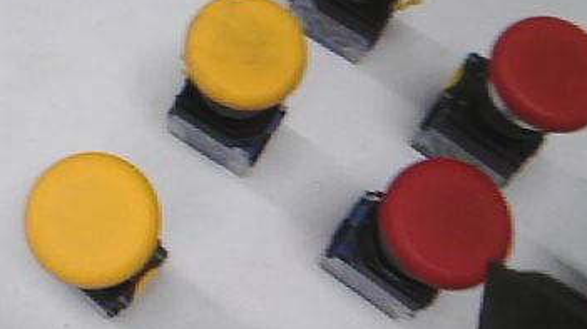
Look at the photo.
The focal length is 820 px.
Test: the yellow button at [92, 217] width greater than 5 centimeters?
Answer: No
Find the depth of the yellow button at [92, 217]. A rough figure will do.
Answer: Approx. 0.23 meters
